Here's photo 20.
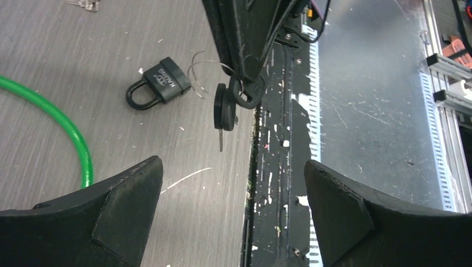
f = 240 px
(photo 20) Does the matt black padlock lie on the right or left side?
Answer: Left.
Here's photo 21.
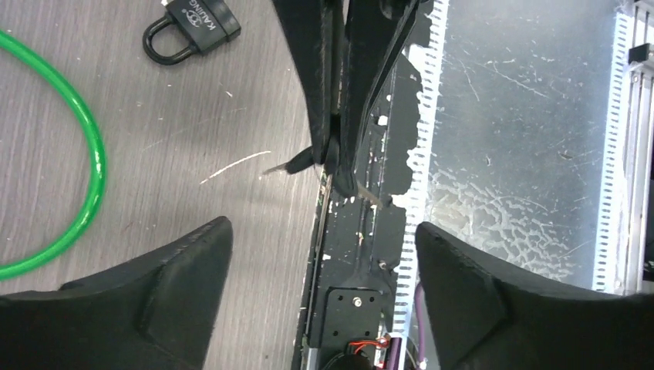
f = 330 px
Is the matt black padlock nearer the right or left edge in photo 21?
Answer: Left.
